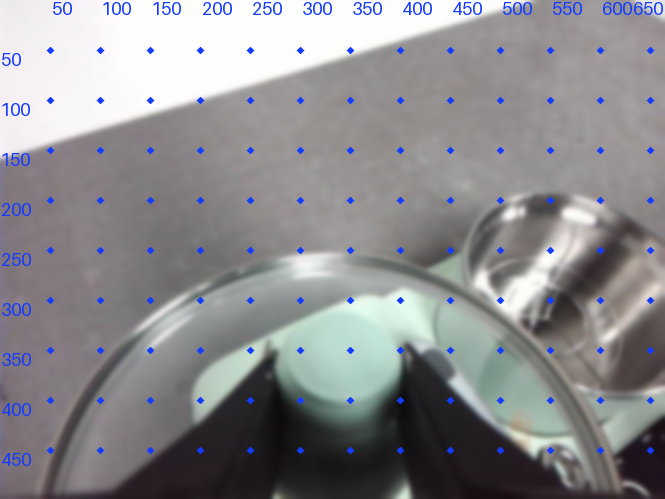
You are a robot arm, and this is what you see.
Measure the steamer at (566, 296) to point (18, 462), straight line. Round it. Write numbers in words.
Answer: Seventeen inches
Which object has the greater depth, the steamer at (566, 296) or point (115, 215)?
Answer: Point (115, 215)
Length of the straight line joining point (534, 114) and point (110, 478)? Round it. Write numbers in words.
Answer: Twenty-five inches
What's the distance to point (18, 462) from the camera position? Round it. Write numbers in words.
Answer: Fourteen inches
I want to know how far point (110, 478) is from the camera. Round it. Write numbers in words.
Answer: Six inches
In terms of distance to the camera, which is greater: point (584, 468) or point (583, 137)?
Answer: Point (583, 137)
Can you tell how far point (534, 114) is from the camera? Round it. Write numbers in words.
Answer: Twenty-five inches
